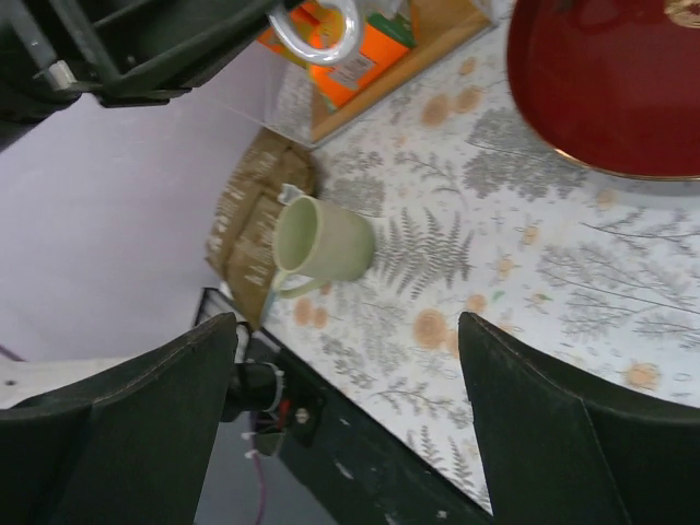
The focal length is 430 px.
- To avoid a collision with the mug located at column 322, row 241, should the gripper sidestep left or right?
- Right
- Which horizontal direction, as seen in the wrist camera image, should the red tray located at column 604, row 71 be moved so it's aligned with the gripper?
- Left
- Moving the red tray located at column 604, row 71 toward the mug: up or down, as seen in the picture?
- Down
